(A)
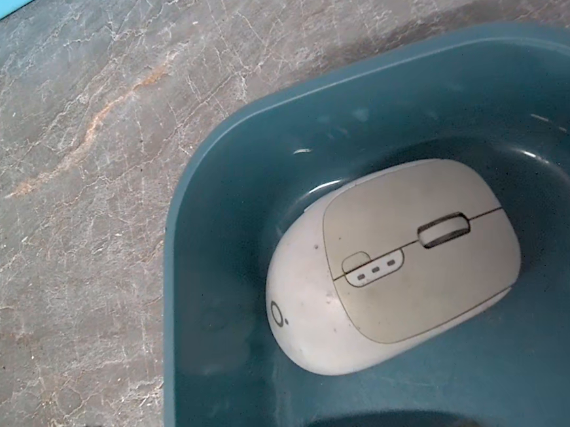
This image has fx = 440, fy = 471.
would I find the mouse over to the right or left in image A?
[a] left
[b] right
b
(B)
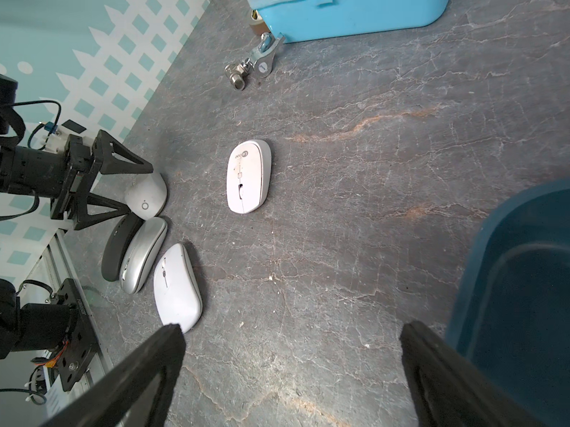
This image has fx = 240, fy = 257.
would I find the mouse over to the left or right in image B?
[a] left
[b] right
a
